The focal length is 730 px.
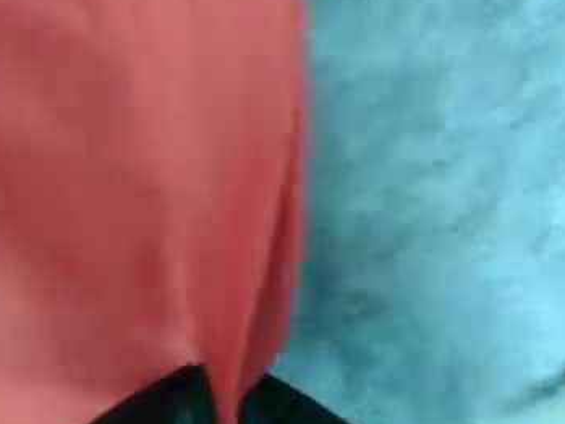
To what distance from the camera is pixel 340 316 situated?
127mm

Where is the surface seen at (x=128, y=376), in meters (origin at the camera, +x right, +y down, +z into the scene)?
(-0.025, 0.027, 0.117)

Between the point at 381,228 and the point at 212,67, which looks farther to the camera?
the point at 381,228

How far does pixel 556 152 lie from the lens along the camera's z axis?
121 millimetres

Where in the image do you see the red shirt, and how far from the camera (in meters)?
(7,117), 0.095 meters

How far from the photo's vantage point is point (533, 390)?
148mm

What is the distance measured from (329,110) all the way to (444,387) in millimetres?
65

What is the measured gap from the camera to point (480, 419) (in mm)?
149

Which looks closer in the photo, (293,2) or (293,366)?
(293,2)

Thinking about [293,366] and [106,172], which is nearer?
[106,172]

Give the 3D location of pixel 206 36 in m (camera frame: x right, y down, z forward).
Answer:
(-0.010, -0.022, 0.095)

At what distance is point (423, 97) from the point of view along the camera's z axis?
0.360 feet

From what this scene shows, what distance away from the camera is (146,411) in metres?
0.112

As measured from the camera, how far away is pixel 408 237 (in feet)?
0.400

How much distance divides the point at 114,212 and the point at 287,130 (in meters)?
0.027

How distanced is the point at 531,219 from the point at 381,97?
3.8 cm

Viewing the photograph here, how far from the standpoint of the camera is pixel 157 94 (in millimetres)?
97

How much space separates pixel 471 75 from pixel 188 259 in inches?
1.97
